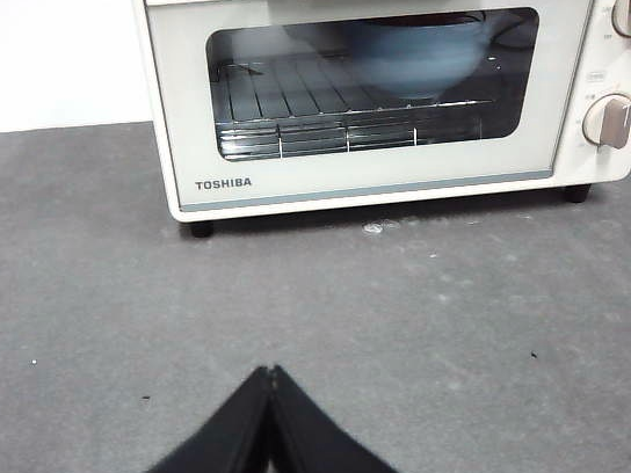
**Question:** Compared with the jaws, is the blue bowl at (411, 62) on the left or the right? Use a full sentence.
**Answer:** Horizontally, the blue bowl at (411, 62) is offset from the gripper to the right.

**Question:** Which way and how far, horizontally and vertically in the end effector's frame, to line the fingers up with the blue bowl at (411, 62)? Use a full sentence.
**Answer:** The gripper should go 9.5 cm to the right and 8.2 cm up.

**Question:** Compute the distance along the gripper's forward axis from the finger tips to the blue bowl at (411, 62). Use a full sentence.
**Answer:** Projected onto the approach axis, the distance from the fingertips to the blue bowl at (411, 62) comes to 28.1 cm.

